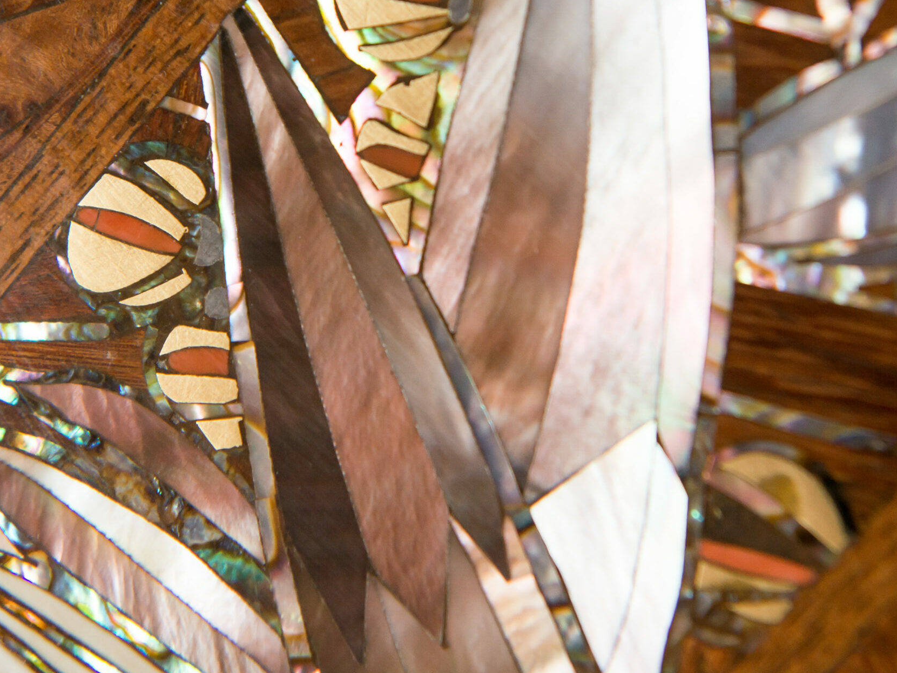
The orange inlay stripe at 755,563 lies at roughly 0.14 metres from the camera.
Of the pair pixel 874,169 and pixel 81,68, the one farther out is pixel 81,68.
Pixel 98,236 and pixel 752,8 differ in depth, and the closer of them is pixel 752,8.
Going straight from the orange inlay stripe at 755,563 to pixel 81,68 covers 0.10 metres.
